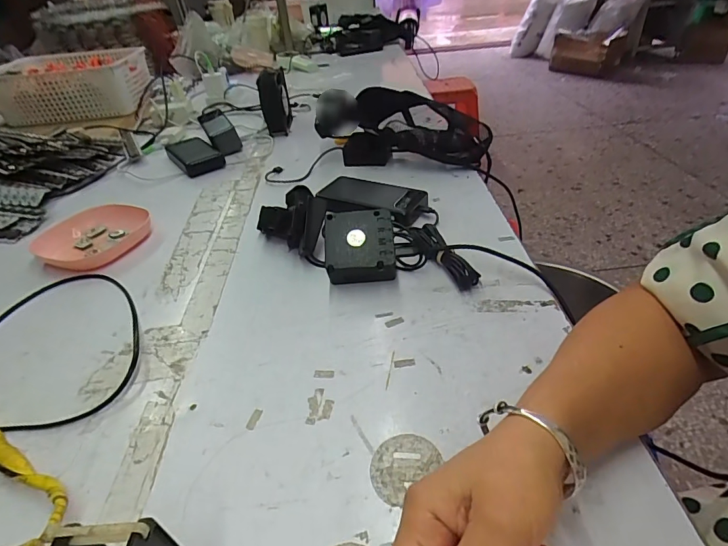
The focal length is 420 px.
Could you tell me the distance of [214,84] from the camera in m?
1.216

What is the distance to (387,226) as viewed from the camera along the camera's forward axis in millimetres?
468

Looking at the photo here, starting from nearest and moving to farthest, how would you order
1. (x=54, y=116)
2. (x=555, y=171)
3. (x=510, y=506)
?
(x=510, y=506) → (x=54, y=116) → (x=555, y=171)

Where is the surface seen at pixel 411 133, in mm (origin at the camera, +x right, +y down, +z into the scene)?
(84, -243, 721)

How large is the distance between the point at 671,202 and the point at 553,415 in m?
2.112

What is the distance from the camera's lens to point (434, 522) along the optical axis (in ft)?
0.686

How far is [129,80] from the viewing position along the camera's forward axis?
1250mm

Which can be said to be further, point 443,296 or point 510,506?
point 443,296

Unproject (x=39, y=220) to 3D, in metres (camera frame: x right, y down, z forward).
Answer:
(-0.525, -0.086, 0.696)

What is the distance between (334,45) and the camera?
77.31 inches

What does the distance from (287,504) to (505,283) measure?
307mm

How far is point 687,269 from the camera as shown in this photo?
1.011 ft

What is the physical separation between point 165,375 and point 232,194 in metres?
0.386

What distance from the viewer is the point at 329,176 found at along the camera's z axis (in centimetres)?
75.3

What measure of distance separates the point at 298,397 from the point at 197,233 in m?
0.357

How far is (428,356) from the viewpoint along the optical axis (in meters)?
0.398

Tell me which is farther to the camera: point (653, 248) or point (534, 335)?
point (653, 248)

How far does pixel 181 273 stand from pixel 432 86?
1.943 metres

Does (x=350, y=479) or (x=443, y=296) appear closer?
(x=350, y=479)

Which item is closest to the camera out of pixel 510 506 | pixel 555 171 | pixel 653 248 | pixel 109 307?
pixel 510 506

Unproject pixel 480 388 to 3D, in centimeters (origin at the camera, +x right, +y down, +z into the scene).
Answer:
(10.3, 10.0, 36.5)

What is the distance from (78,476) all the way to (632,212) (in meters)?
2.125

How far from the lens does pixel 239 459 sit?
33.9 centimetres
